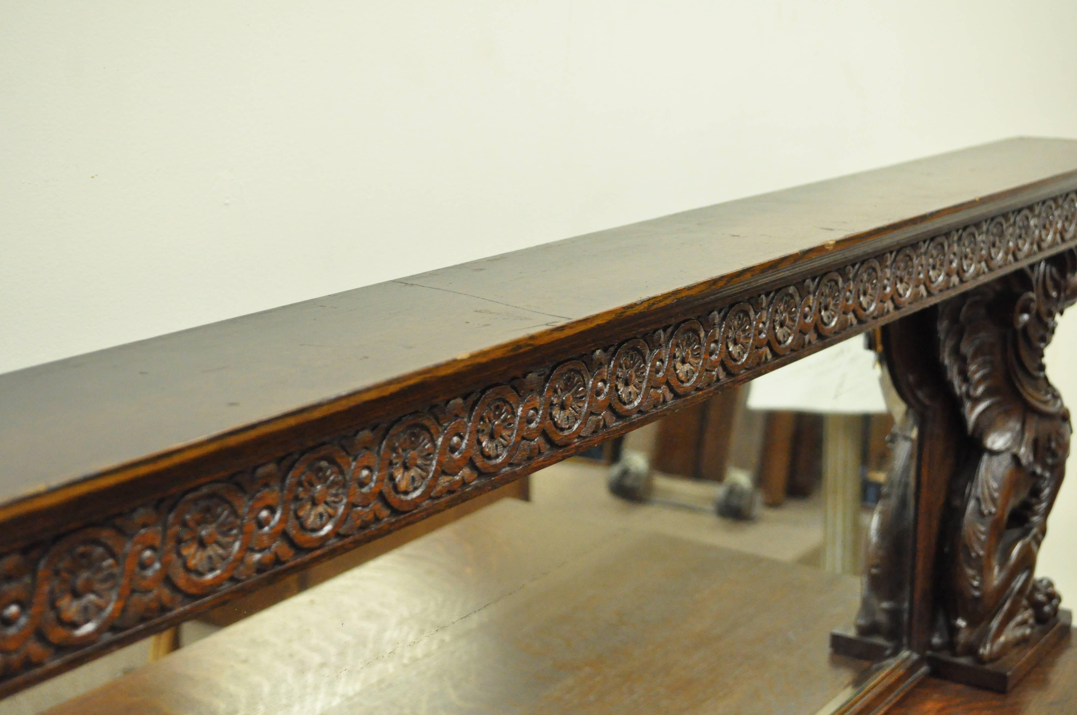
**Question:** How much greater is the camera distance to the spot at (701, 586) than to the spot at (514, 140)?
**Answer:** 0.21 m

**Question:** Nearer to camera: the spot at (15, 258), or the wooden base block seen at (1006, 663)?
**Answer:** the spot at (15, 258)

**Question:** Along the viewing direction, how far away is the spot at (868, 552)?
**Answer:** 1.33 m

